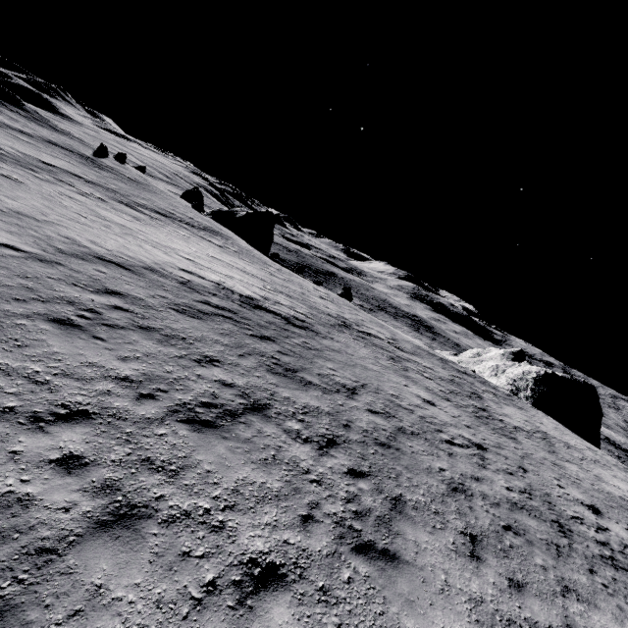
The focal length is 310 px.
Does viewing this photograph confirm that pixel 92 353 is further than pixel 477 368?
No

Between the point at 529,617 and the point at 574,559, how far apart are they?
14.9 feet

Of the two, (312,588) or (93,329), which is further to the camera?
(93,329)

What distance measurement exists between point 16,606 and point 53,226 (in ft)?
46.1

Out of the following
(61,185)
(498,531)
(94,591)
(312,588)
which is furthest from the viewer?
(61,185)

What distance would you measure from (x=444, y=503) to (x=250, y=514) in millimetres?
5860

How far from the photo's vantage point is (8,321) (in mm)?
6695

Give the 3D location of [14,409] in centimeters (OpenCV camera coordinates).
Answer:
(-476, 152, 499)

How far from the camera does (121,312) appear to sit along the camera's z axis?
9312mm

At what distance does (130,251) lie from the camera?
48.5 feet

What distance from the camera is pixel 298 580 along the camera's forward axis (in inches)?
187

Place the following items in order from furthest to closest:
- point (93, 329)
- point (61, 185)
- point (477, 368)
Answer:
point (477, 368) → point (61, 185) → point (93, 329)

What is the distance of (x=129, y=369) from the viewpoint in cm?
720

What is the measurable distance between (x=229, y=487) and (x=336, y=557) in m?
2.21

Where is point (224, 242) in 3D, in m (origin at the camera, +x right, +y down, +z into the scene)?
(-8.74, -6.92, 30.56)

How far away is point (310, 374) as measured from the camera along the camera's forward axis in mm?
12078

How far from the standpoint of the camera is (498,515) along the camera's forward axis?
9398 mm

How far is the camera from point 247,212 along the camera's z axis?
2023 inches

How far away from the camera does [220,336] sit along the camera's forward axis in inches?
441

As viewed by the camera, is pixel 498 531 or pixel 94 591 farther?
pixel 498 531

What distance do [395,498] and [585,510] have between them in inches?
448

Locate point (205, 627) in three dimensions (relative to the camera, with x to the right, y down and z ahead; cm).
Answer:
(-128, 371, 372)

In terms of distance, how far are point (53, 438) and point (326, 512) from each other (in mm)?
4924
